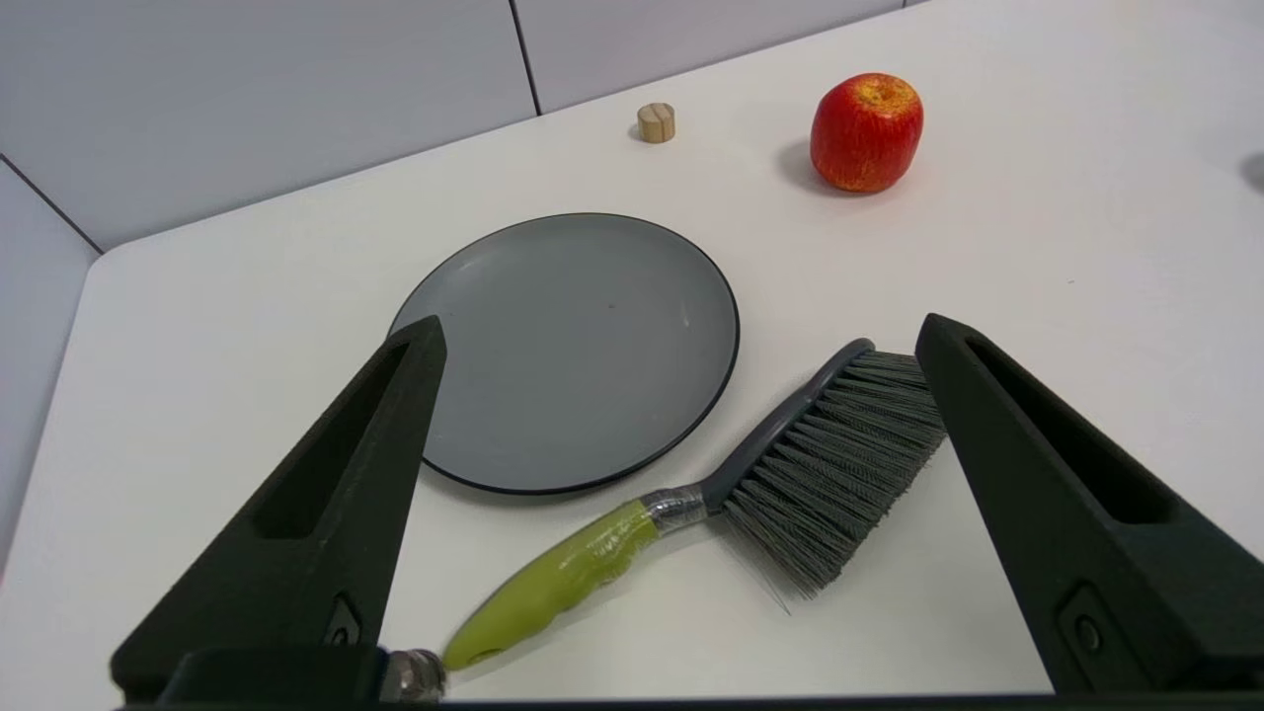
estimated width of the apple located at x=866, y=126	7 cm
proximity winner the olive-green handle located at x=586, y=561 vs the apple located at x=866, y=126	the olive-green handle
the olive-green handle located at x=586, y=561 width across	3 cm
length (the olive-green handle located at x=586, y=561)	11 cm
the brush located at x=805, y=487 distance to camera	30 cm
